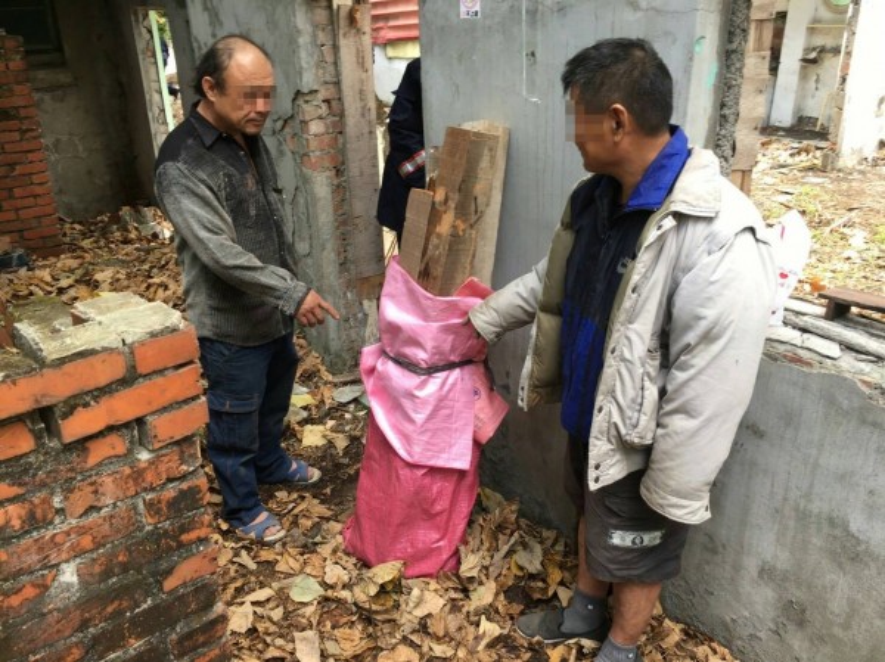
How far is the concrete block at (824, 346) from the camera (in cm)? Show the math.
Edges: (801, 339), (842, 354)
True size ≈ 13.2 cm
Size in the image = √((842 − 801)² + (354 − 339)²) = 44 px
Focal length ≈ 740 px
Depth = focal length × true size ÷ size in the image = 740 × 13.2 ÷ 44 = 222.0 cm
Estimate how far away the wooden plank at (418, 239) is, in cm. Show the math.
Edges: (426, 189), (410, 274)
True size ≈ 35.7 cm
Size in the image = √((426 − 410)² + (274 − 189)²) = 86 px
Depth = focal length × true size ÷ size in the image = 740 × 35.7 ÷ 86 = 307.2 cm
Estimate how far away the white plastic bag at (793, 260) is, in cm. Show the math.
Edges: (781, 217), (781, 324)
True size ≈ 34.6 cm
Size in the image = 324 − 217 = 107 px
Depth = focal length × true size ÷ size in the image = 740 × 34.6 ÷ 107 = 239.3 cm
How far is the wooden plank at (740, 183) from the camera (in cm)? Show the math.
Edges: (748, 168), (748, 195)
True size ≈ 9.2 cm
Size in the image = 195 − 168 = 27 px
Depth = focal length × true size ÷ size in the image = 740 × 9.2 ÷ 27 = 252.1 cm
